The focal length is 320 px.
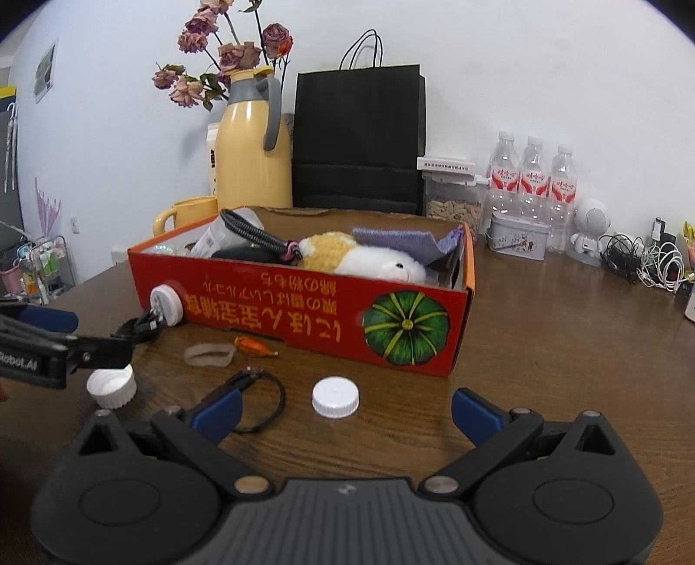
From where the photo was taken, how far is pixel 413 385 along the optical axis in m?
0.219

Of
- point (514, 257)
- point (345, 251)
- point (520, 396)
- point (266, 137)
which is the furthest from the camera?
point (514, 257)

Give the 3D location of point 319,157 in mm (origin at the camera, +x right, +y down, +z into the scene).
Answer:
(-56, -301, 574)

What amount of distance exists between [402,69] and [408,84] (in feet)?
0.108

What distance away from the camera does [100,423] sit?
67mm

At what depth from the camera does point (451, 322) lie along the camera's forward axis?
0.200 metres

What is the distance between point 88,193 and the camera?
100.5 cm

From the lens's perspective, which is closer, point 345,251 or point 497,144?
point 345,251

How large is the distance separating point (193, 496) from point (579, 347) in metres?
0.330

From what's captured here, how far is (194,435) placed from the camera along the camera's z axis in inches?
2.85

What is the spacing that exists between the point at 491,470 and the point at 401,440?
0.400 ft

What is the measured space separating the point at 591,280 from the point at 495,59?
47.5 centimetres

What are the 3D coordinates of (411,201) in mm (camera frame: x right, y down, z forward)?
(112, -201, 547)

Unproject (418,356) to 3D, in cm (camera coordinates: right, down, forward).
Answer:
(4.9, 3.0, 22.0)

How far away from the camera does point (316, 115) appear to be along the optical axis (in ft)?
1.768

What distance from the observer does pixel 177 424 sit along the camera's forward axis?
7.7 cm

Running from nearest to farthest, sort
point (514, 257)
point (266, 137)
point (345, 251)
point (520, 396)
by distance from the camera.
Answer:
point (520, 396), point (345, 251), point (266, 137), point (514, 257)

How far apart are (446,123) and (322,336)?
562mm

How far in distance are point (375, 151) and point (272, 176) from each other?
191mm

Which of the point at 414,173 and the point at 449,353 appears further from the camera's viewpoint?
the point at 414,173

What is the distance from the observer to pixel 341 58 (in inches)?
21.58

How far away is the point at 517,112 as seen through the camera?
493 millimetres

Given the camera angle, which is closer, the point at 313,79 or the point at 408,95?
the point at 408,95
